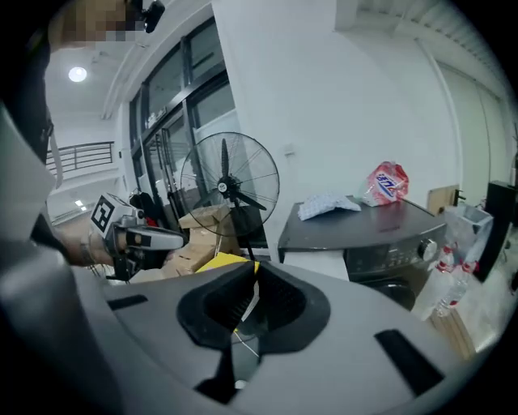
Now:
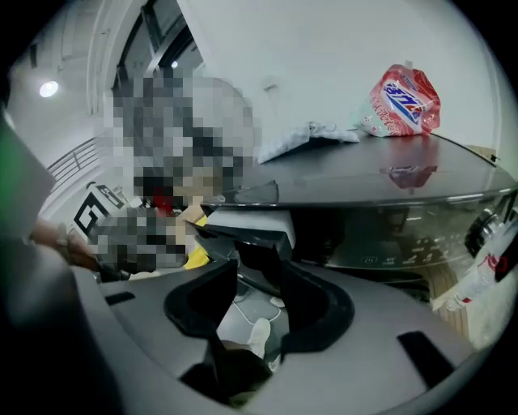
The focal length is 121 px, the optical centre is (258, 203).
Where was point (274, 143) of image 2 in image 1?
[313, 208]
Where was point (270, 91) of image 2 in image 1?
[289, 157]
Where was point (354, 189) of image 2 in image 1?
[369, 240]
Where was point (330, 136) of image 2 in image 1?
[345, 207]
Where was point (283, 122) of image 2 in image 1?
[296, 182]
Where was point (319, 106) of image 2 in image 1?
[325, 173]
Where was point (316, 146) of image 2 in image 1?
[335, 211]
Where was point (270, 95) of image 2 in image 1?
[289, 159]
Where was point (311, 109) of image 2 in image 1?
[319, 174]
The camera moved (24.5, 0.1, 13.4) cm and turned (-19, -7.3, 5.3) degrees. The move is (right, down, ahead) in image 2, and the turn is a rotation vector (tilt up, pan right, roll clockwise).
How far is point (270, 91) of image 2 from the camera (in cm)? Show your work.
Same point in image 1: (289, 157)
Lens distortion: too large to triangulate
Estimated depth: about 60.0 cm
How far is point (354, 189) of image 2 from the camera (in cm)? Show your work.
Same point in image 1: (369, 240)
Lens distortion: too large to triangulate
Estimated depth: about 10.0 cm
